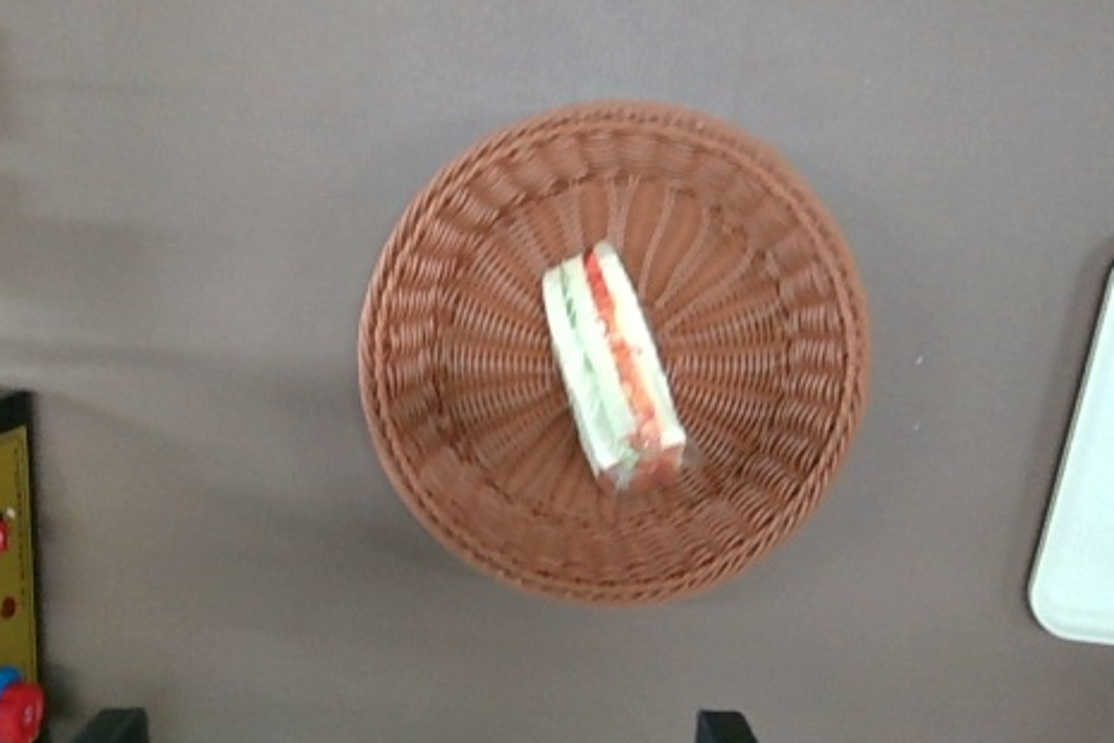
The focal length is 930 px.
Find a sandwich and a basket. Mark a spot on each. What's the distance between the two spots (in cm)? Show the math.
Sandwich: pixel (617, 359), depth ≈ 49.4 cm
Basket: pixel (445, 443), depth ≈ 58.6 cm
Gap in the image plane ≈ 10.7 cm
Depth gap = 58.6 − 49.4 = 9.2 cm
Total distance = √(gap in the image plane² + depth gap²) = √(10.7² + 9.2²) = 14.1 cm
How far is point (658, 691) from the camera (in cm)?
64.1
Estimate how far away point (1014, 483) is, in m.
0.59
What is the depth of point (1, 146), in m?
0.58
